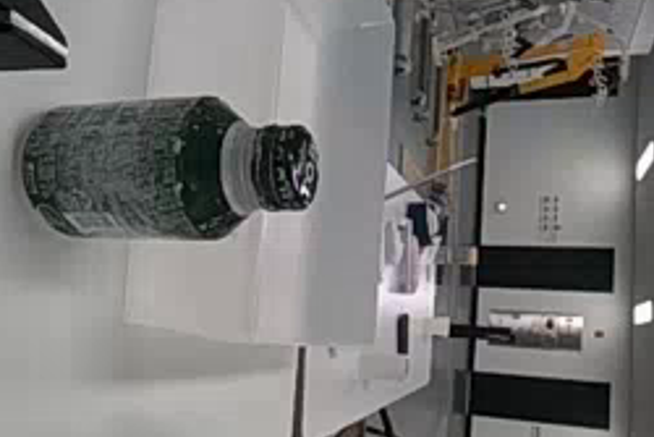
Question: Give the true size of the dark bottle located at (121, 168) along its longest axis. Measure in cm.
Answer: 13.8cm, roughly.

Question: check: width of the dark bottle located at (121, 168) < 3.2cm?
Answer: Nope.

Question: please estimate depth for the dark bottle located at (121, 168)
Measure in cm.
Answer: It's about 24.2cm away.

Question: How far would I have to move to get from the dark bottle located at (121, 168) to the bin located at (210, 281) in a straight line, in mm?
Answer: approx 93mm

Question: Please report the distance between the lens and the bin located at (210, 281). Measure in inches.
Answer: I'd estimate 12.5in.

